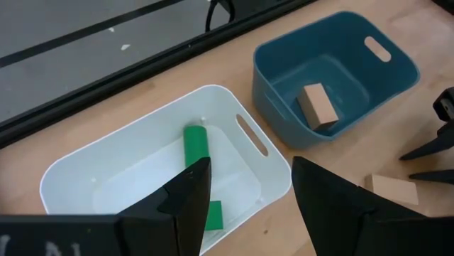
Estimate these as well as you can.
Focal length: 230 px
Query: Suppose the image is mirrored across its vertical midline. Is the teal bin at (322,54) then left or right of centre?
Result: left
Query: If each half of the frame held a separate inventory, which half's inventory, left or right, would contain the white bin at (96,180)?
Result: left
